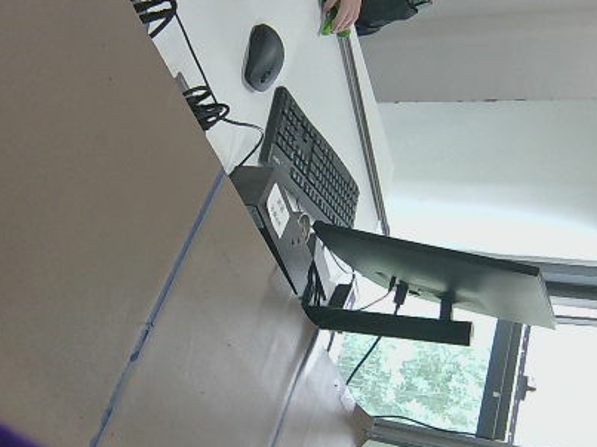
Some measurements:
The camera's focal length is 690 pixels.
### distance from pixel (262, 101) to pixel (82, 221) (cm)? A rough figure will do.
58 centimeters

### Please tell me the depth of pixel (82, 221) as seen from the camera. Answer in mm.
620 millimeters

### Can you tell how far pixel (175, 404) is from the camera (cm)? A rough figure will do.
78 centimeters

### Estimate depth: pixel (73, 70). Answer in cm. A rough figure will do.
60 centimeters

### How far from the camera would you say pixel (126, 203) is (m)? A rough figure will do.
0.68 meters

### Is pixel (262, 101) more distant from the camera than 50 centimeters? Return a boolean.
true

